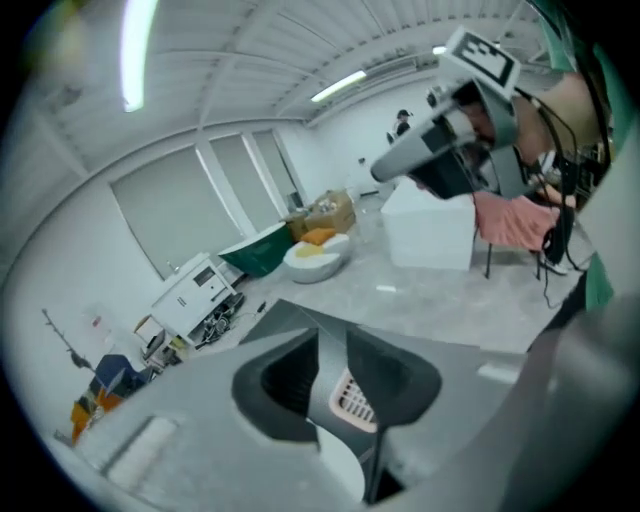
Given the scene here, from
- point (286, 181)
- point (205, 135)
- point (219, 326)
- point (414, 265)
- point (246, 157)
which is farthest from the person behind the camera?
point (286, 181)

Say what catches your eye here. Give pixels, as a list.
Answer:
- soap dish [353, 401]

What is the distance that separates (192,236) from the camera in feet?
6.355

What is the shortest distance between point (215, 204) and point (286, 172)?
187.6 centimetres

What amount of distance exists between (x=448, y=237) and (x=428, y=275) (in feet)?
1.205

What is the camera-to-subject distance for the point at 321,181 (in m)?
4.107

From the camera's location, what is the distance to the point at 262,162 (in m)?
2.733

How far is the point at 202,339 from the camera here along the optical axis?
1366 millimetres

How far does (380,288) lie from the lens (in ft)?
4.161

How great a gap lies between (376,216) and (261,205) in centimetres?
226.8

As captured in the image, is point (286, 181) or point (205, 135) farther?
point (286, 181)

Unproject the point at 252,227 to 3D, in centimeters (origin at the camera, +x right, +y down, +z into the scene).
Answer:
(-136.2, -50.8, 265.4)

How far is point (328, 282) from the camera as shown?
1612 millimetres

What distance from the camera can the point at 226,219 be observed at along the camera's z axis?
7.790 ft

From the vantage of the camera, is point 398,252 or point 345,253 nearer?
point 398,252

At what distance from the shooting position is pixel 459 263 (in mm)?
1019

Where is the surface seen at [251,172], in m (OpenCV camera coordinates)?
(-1.483, -1.653, 2.654)

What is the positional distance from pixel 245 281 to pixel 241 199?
1.519m
